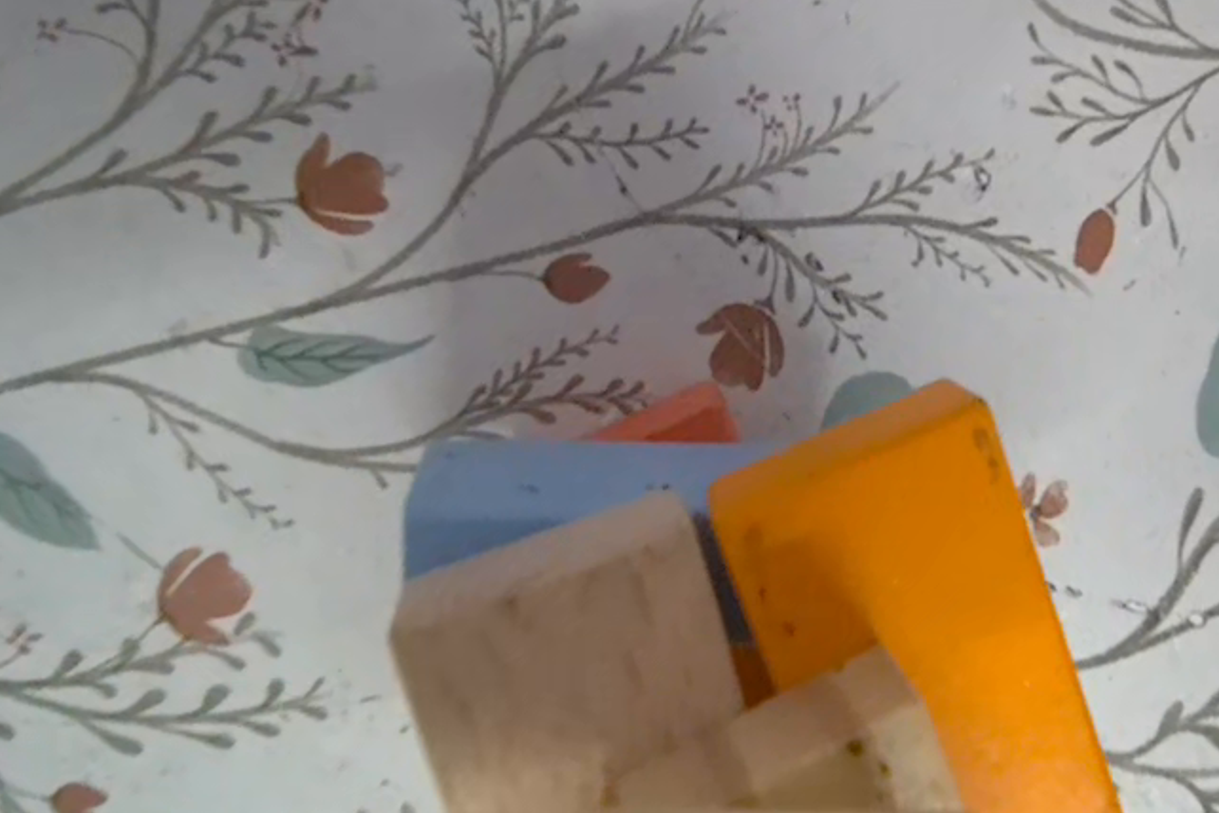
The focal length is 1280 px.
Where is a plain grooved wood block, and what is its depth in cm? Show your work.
Pixel: (564, 665)
Endpoints: (446, 809), (736, 711)
Span in the image = sqrt((736 - 446)^2 + (809 - 711)^2) = 306 px
Real span ≈ 2.8 cm
Depth = focal length * real span / span in the image = 1280 * 2.8 / 306 = 11.7 cm
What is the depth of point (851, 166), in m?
0.176
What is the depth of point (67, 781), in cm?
16.9
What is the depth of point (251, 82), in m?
0.161
